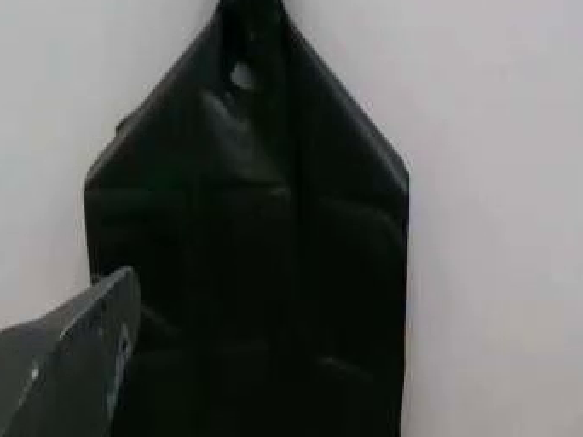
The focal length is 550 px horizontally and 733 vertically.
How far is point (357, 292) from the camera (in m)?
0.50
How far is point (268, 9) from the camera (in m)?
0.46
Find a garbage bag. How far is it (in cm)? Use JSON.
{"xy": [248, 192], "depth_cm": 50.3}
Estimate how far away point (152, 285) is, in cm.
51.9
